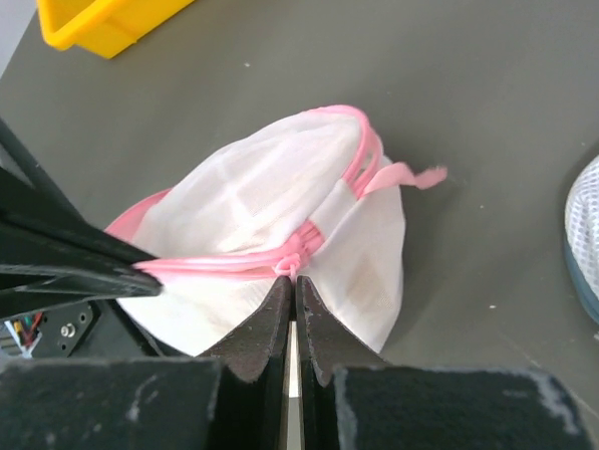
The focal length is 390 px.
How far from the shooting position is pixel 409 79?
28.9 centimetres

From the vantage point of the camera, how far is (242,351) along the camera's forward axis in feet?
0.26

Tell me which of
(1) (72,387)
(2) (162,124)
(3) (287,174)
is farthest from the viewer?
(2) (162,124)

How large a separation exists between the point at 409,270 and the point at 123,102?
32.9 cm

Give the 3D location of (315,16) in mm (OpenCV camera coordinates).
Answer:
(13, -171, 325)

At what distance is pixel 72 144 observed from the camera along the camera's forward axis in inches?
17.04

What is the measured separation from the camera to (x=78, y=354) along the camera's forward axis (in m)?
0.40

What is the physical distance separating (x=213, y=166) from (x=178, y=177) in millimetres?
189

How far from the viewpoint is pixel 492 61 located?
26.7 centimetres

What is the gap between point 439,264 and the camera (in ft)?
0.88

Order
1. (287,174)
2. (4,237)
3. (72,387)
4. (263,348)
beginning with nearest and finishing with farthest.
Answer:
(72,387) → (263,348) → (4,237) → (287,174)

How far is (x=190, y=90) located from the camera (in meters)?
0.37

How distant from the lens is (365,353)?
7.8cm

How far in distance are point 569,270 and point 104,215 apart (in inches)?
15.86

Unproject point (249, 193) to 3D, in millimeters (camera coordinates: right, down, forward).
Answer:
(-22, -14, 173)

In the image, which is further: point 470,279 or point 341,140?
point 470,279

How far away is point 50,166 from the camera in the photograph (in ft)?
1.46

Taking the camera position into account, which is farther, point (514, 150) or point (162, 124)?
point (162, 124)

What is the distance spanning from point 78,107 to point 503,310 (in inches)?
17.95

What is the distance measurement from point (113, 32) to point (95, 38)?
0.74 inches

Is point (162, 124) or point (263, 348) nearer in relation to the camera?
point (263, 348)

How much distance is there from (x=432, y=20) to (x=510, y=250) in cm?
17.3

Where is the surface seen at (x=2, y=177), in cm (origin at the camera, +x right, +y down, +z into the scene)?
(-10.1, -1.6, 13.3)
